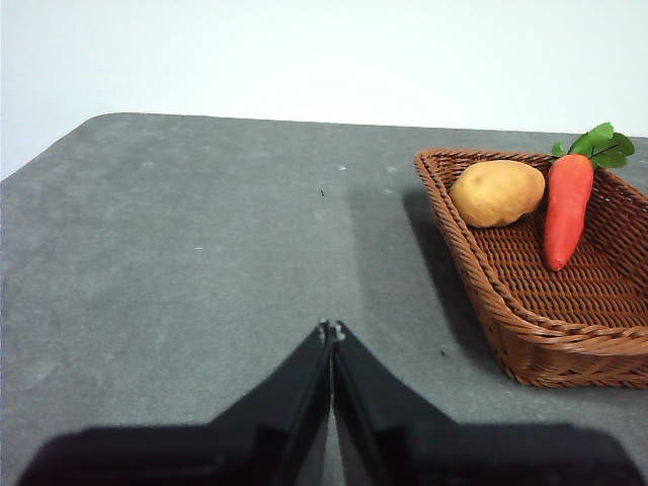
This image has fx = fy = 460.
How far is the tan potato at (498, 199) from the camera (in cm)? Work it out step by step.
True size ≈ 6.2 cm
Edges: (495, 160), (500, 226)
Size in the image = √((500 - 495)² + (226 - 160)²) = 66 px
Distance from the camera = focal length × true size / size in the image = 460 × 6.2 / 66 = 43.2 cm
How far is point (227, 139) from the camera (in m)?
0.646
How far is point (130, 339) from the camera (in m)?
0.297
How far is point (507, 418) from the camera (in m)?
0.266
